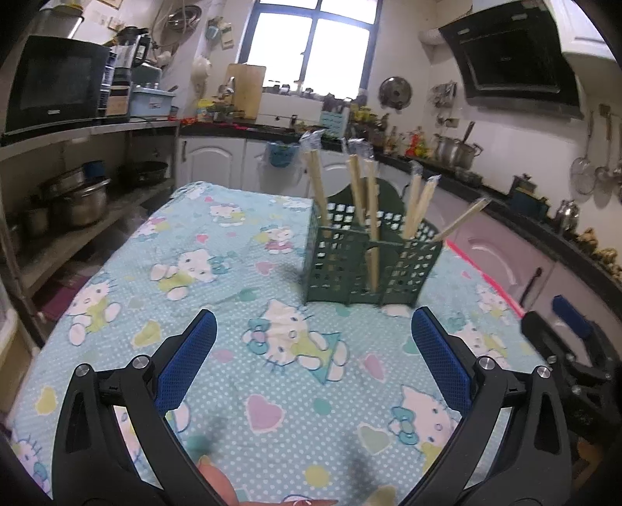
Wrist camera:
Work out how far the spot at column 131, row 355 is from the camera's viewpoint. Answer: The depth is 169 millimetres.
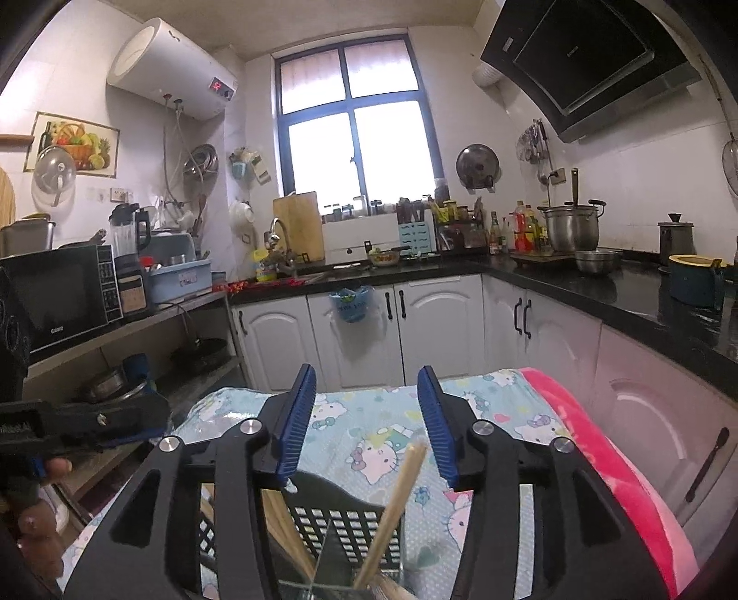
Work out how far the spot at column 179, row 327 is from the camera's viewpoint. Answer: The depth is 1350 millimetres.
